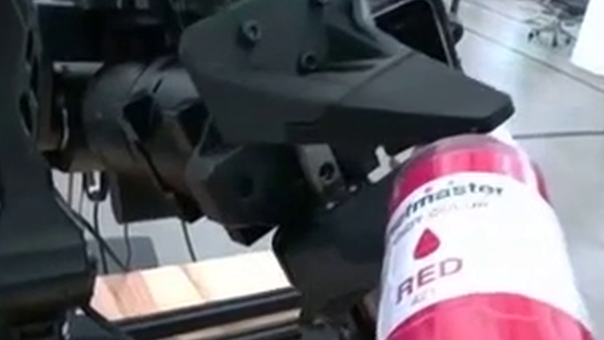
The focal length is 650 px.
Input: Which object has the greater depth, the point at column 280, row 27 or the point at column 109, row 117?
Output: point at column 109, row 117
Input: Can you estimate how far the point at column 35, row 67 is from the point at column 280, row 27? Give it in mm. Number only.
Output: 165
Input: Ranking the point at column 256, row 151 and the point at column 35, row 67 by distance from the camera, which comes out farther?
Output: point at column 35, row 67
